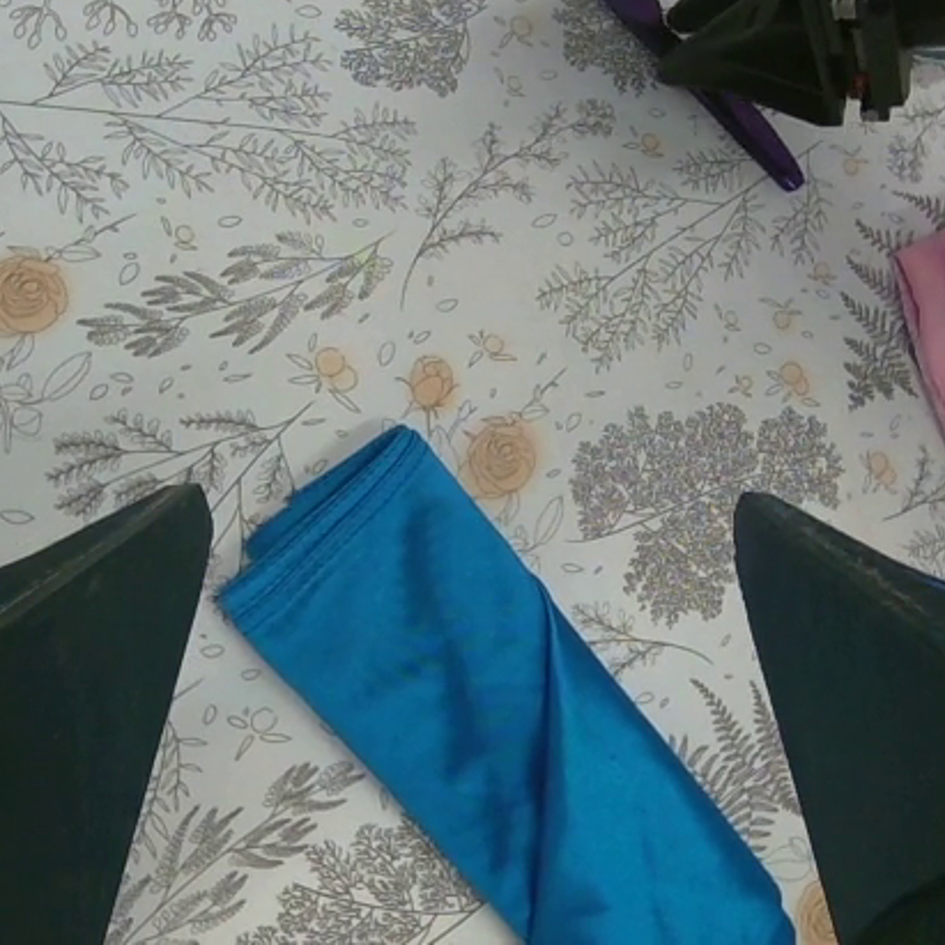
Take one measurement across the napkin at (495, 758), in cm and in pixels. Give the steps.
Actual size ≈ 8.5 cm
Opposite edges: (416, 822), (604, 670)
Size in the image = √((604 − 416)² + (822 − 670)²) = 242 px
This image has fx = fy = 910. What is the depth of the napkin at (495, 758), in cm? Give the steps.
Distance = focal length × actual size ÷ size in the image = 910 × 8.5 ÷ 242 = 32.0 cm
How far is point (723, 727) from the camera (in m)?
0.362
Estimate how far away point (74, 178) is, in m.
0.306
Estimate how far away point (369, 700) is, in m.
0.302
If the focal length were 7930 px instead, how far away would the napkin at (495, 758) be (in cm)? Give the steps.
Distance = focal length × actual size ÷ size in the image = 7930 × 8.5 ÷ 242 = 278.5 cm
